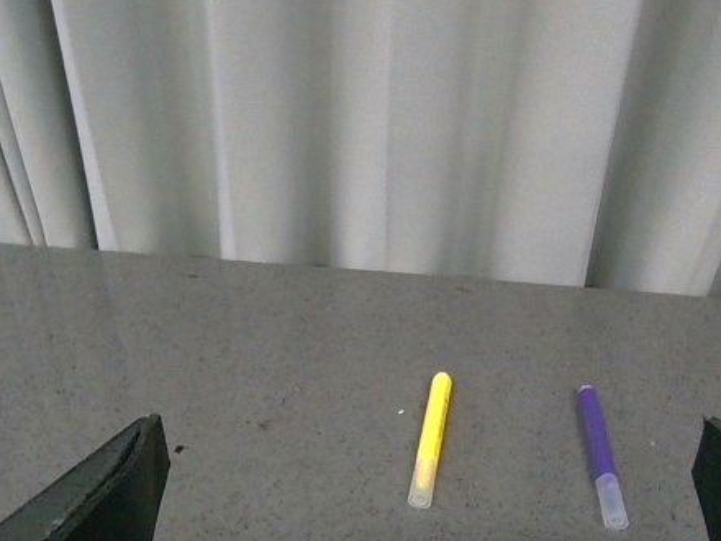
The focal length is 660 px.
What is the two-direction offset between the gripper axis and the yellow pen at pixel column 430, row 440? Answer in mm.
In the gripper's own frame, pointing the fingers straight at the yellow pen at pixel column 430, row 440 calls for a shift of 38 millimeters to the right and 248 millimeters down.
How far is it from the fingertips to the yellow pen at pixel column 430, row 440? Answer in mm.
377 millimeters, roughly.
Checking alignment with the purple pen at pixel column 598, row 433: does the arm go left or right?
The purple pen at pixel column 598, row 433? right.
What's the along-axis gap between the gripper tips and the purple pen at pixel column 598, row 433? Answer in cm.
Something like 29.3 centimeters.
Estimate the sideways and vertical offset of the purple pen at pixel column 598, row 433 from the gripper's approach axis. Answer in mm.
Shift 165 millimeters to the right and 254 millimeters down.
